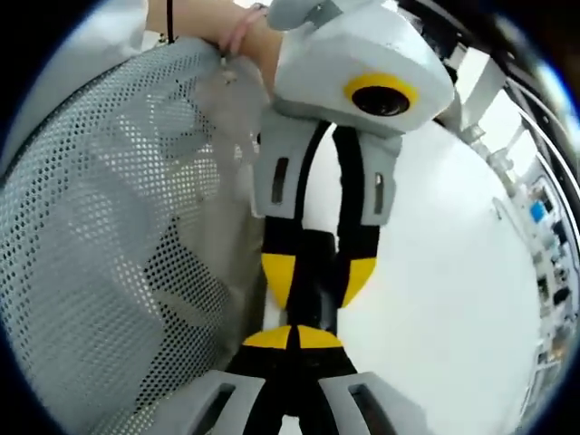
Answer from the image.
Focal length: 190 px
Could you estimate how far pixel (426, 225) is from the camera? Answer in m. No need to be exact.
0.21 m
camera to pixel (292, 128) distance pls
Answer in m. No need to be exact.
0.09 m
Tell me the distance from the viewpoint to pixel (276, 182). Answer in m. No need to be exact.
0.10 m
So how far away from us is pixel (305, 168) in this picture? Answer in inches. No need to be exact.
4 in
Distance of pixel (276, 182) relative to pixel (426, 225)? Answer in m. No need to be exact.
0.22 m
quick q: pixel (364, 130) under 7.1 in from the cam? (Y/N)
Y
